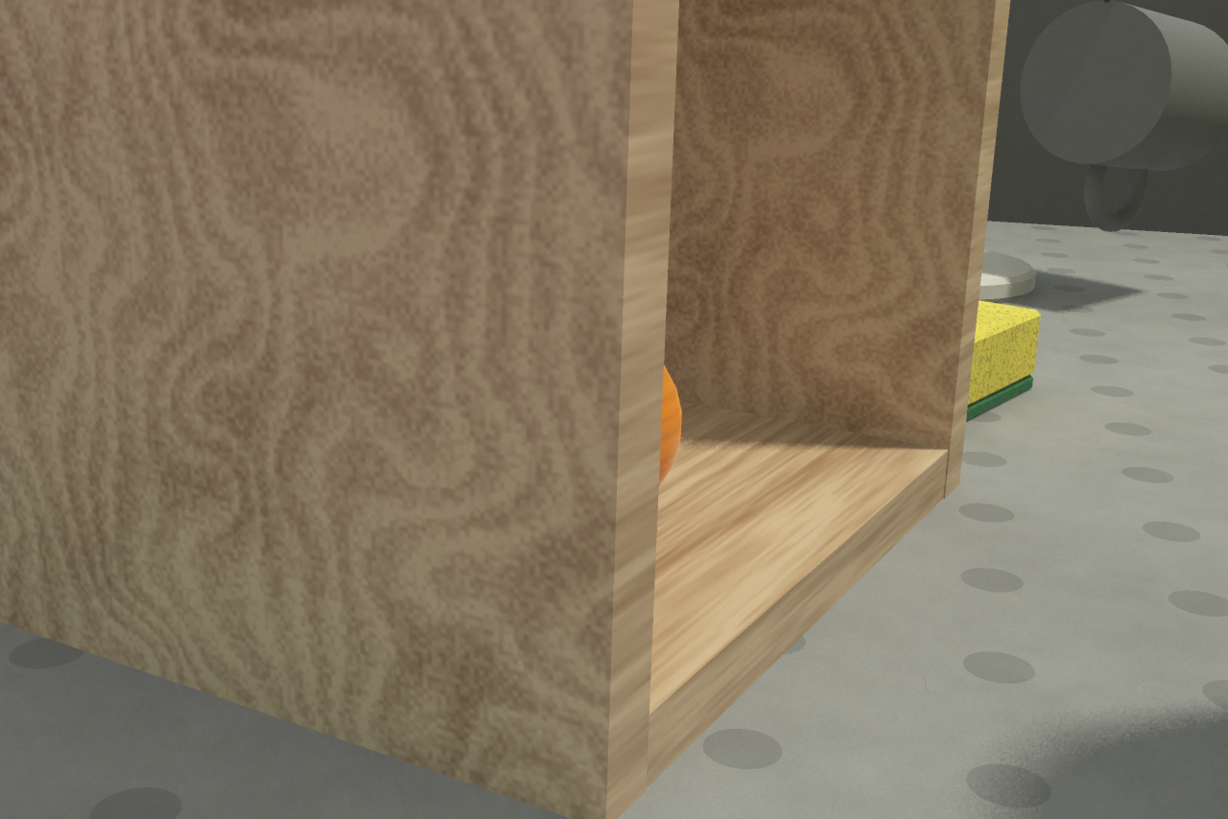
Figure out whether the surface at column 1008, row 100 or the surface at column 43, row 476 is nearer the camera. The surface at column 43, row 476
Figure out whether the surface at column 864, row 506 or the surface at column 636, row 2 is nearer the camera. The surface at column 636, row 2
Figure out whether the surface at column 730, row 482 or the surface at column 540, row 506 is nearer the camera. The surface at column 540, row 506
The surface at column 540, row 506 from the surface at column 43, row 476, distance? About 5.8 inches
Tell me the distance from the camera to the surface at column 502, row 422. About 11.2 inches
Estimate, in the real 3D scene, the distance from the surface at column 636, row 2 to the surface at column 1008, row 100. About 35.4 inches
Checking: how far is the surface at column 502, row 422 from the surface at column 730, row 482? About 7.1 inches
